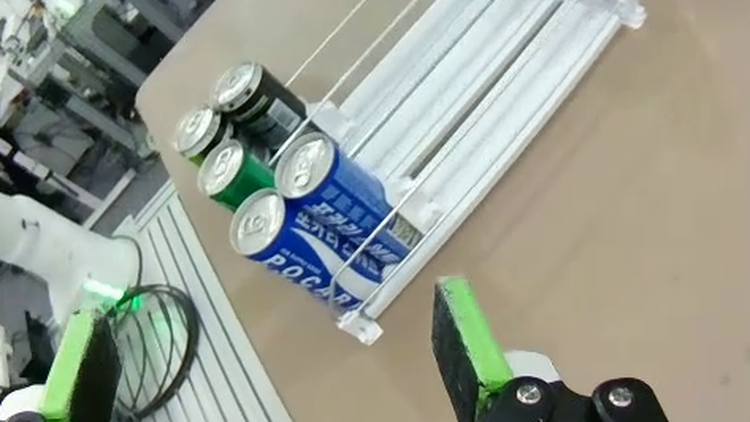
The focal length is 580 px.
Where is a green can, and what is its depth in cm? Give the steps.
Position in the image: (230, 175)
Endpoints: (215, 199), (253, 156)
Apparent size = √((253 − 215)² + (199 − 156)²) = 57 px
Physical size ≈ 4.6 cm
Distance from the camera = focal length × physical size ÷ apparent size = 580 × 4.6 ÷ 57 = 46.8 cm
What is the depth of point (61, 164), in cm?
306.5
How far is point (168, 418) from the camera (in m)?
0.76
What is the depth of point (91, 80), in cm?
280.4
